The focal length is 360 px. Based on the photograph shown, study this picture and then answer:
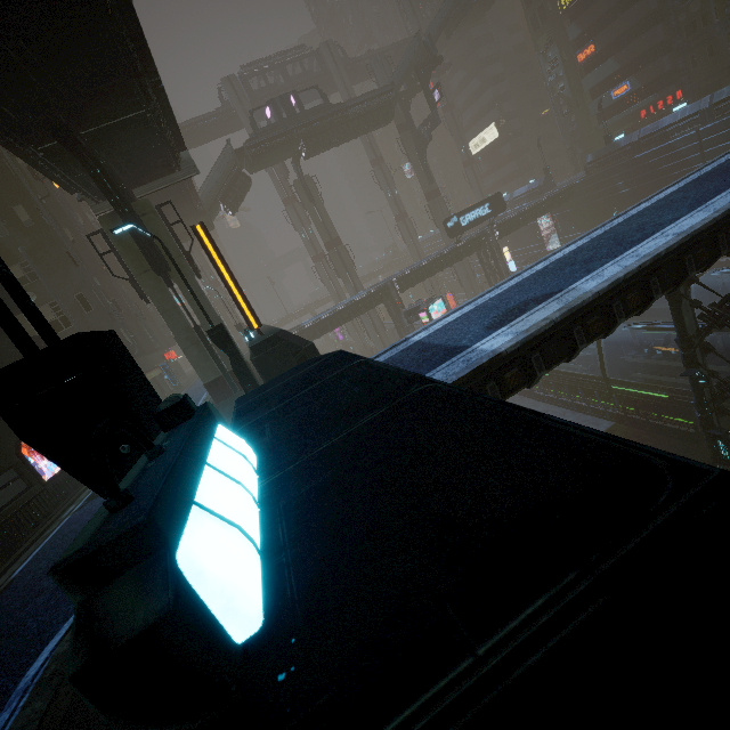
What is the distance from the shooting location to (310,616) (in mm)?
853

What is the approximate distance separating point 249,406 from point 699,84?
6035cm

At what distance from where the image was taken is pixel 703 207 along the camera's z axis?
9.55m

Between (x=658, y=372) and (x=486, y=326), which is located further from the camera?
(x=658, y=372)

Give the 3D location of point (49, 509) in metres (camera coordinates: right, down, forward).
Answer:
(-10.64, 4.87, 12.31)

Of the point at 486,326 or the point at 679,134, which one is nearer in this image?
the point at 486,326

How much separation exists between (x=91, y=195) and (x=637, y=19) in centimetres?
5530

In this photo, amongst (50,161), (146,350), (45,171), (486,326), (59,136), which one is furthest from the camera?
(146,350)

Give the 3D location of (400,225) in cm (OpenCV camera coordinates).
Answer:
(588, -2286, 5972)

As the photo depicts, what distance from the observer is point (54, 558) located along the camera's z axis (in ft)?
27.1

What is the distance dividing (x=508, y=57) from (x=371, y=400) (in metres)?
82.1

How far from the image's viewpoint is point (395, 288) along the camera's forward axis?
3938cm

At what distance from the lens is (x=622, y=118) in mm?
46500

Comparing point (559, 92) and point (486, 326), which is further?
point (559, 92)

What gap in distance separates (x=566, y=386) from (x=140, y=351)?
1212 inches

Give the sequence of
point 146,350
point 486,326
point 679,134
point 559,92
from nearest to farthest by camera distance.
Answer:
point 486,326 < point 146,350 < point 679,134 < point 559,92

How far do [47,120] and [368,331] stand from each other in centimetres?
3955

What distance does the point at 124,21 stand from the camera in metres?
10.6

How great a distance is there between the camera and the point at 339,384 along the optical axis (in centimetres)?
255

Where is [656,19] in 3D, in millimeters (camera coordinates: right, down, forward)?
(30765, -36424, 38531)

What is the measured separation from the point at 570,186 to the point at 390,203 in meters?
25.9

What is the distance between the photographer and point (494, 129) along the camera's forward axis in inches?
2490

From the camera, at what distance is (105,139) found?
13.9 metres
